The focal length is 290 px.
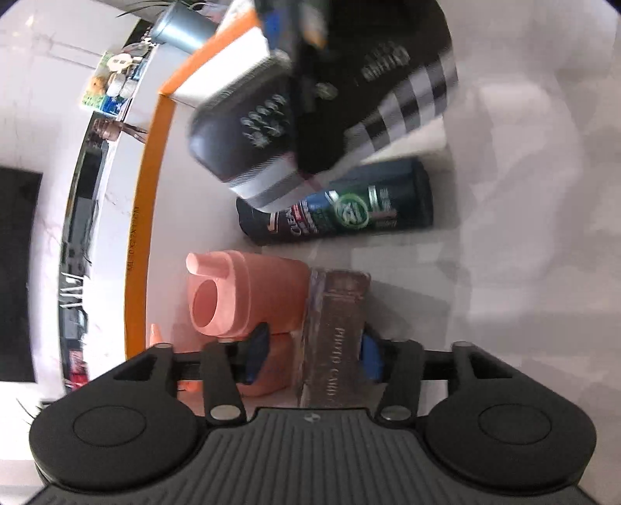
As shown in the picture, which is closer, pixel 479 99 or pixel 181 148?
pixel 479 99

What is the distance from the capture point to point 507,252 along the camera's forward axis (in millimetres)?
120

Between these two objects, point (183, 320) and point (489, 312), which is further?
point (183, 320)

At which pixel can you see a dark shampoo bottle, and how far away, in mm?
(349, 209), 158 mm

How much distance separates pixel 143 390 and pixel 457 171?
0.546ft

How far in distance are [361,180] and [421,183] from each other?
0.103 feet

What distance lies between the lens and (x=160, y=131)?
0.171 metres

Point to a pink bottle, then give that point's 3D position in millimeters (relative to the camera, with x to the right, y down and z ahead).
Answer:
[248,295], at (-34, 21, 156)

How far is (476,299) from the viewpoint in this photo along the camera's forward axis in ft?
0.425

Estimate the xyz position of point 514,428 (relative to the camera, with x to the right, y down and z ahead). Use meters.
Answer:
(0.046, 0.039, 0.045)

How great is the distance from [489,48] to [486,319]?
167 mm

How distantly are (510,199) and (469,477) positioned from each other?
0.428 feet

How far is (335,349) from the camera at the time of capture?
13.3 cm

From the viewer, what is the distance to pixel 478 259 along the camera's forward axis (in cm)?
13.0

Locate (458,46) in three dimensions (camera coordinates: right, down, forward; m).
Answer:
(0.100, -0.142, 0.138)

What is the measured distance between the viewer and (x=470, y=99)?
0.136 m

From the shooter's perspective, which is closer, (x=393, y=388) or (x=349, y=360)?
(x=393, y=388)

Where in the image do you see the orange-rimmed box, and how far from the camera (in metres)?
(143, 217), 0.165 metres

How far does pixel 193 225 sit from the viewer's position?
0.631ft

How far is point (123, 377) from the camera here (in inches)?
2.70
